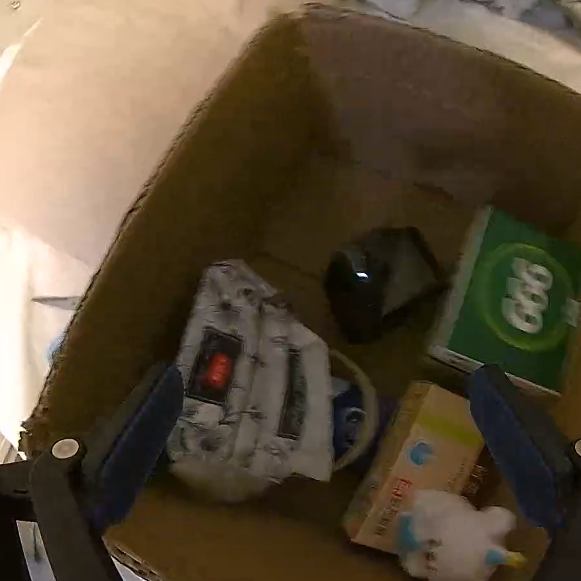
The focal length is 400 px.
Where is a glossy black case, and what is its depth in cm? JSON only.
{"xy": [381, 279], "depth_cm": 23.4}
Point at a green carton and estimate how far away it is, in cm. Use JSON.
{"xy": [517, 302], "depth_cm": 19.3}
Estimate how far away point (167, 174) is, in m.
0.161
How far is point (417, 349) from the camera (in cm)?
25.6
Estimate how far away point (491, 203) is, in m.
0.275
